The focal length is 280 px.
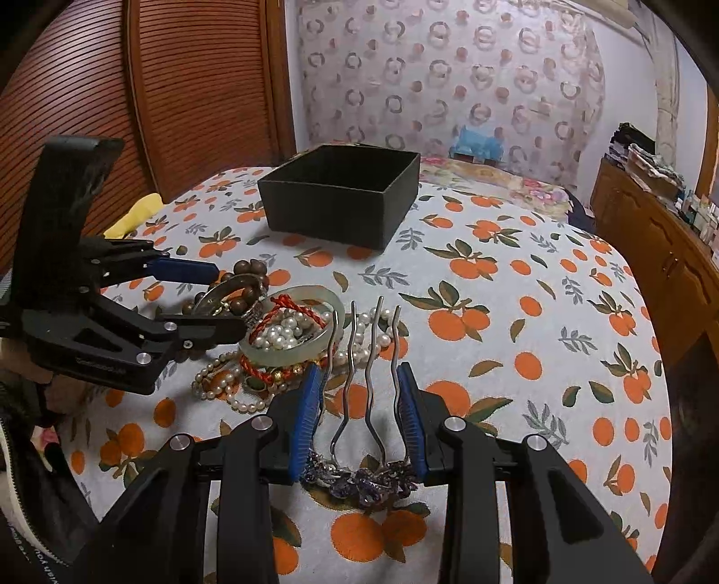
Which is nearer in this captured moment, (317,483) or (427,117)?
(317,483)

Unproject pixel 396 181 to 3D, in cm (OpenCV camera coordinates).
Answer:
(3.2, -10.1, 21.3)

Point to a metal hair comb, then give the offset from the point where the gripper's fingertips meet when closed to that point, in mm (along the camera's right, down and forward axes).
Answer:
[359,485], offset (-1, 47, -22)

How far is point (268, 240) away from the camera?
0.861ft

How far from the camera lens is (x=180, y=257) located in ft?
0.842

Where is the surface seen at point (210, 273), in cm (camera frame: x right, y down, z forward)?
(-11.7, -2.3, 19.6)

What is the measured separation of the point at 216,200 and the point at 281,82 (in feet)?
6.700

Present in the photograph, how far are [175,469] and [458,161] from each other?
150.0cm

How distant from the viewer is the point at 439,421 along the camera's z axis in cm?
8.0

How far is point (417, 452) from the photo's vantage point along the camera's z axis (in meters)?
0.070

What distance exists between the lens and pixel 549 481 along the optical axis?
49 mm

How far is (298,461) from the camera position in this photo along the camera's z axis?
0.067 metres

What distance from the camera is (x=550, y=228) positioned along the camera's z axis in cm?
26.7

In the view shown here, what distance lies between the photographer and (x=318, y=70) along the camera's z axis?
1.610 meters

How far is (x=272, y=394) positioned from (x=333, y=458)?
0.052 meters

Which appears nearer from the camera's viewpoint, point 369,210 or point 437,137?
point 369,210

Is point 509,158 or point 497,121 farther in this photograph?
point 509,158

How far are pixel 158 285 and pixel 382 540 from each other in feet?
0.924
